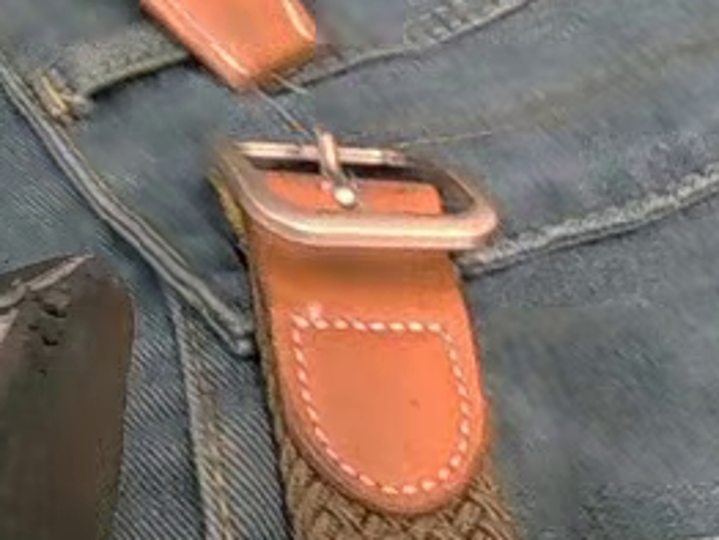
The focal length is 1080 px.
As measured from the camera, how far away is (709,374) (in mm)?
173

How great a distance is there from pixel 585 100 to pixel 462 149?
2.9 cm

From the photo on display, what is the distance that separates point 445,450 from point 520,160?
0.237 ft

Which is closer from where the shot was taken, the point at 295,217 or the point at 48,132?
the point at 295,217

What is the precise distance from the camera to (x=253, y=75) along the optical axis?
21.5 centimetres

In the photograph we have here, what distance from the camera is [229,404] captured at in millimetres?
165

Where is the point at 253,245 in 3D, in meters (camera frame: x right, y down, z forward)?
(-0.016, -0.004, 0.175)

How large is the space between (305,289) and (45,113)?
0.07m

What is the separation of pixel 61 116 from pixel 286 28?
0.156 feet

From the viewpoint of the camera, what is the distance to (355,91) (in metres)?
0.22

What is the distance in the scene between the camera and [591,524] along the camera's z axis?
0.512 ft

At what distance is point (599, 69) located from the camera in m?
0.22

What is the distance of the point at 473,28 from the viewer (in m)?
0.23

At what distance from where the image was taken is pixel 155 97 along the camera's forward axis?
0.21 metres

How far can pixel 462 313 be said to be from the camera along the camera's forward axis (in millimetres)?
168

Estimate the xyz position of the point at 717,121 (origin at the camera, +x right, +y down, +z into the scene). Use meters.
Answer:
(0.070, -0.029, 0.211)

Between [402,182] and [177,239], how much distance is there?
0.129ft

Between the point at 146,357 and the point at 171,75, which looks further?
the point at 171,75

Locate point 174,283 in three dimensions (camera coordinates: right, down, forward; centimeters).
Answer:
(-3.0, 0.2, 18.0)

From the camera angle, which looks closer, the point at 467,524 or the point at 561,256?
the point at 467,524

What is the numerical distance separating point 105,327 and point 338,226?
7.6cm
